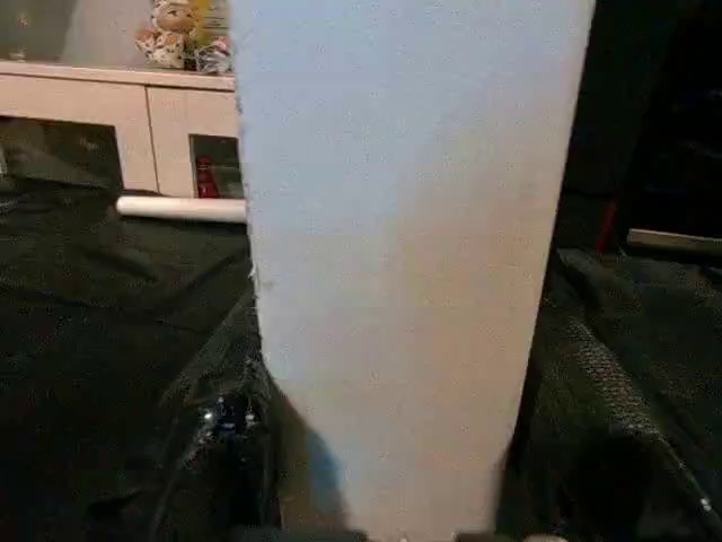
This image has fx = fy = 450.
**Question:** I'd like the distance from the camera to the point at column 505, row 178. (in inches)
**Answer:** 3 in.

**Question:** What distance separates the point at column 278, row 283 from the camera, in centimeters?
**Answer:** 7 cm.

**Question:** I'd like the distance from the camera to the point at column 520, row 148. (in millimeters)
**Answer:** 66 mm.

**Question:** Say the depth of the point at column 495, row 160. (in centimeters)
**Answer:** 7 cm.

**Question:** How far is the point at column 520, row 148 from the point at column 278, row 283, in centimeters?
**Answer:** 4 cm.

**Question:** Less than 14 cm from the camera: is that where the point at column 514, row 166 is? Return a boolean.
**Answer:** True

